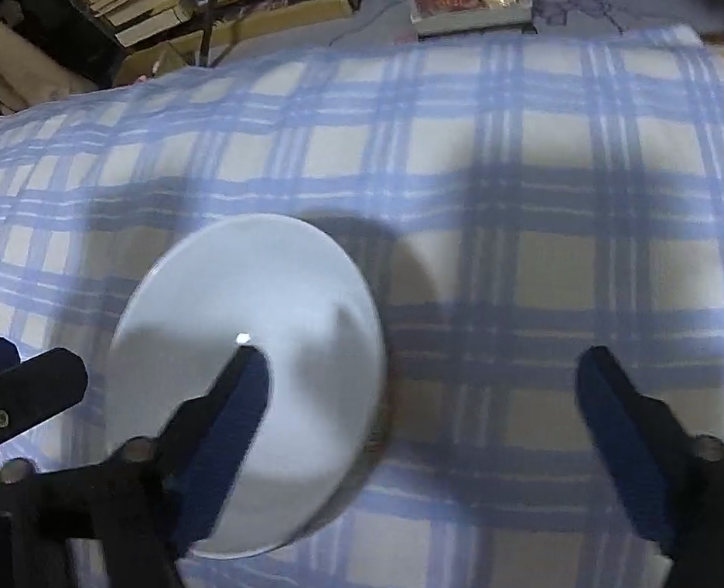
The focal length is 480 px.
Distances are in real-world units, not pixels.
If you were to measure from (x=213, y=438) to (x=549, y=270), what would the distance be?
121 mm

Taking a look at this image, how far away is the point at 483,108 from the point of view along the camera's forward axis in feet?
0.612

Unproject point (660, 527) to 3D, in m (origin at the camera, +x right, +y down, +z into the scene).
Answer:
(0.047, 0.041, 0.062)

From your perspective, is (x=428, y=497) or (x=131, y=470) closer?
(x=131, y=470)

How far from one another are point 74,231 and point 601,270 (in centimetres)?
28.6

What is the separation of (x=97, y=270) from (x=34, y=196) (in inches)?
4.50

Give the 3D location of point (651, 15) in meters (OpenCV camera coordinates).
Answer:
(0.470, -0.449, 0.577)

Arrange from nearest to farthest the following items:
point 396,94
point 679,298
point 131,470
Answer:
point 131,470 < point 679,298 < point 396,94

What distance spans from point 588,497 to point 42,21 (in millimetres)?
1205

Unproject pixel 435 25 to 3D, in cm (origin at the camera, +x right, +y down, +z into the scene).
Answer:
(10.9, -41.8, 65.7)

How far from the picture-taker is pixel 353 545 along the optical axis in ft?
0.495

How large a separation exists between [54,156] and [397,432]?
0.308 meters

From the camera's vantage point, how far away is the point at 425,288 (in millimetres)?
168

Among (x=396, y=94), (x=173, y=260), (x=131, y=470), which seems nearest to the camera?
(x=131, y=470)

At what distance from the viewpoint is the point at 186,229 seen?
220mm

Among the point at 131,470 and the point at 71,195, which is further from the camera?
the point at 71,195

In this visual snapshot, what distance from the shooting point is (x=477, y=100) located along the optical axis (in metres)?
0.189

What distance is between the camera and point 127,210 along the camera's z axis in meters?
0.240

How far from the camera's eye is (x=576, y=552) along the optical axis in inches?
4.79

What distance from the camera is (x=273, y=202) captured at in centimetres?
20.9

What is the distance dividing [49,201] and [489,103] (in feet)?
0.950

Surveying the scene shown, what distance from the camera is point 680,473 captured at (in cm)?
6.3

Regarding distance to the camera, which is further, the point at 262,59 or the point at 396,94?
the point at 262,59
